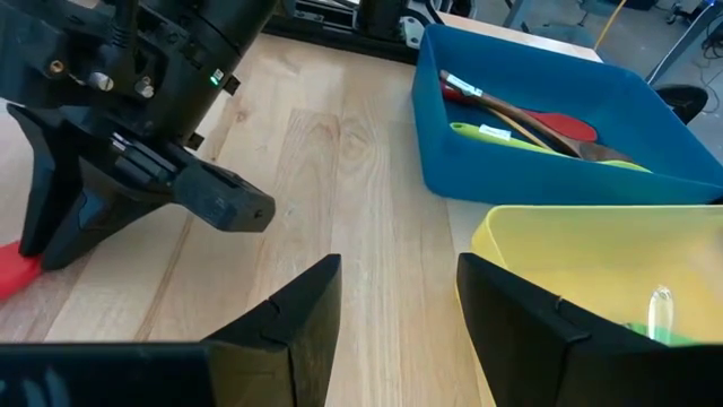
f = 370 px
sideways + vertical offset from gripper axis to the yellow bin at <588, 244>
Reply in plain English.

In the gripper's own frame, pointing the fingers straight at the yellow bin at <588, 244> calls for a shift of 0.157 metres to the right and 0.066 metres down.

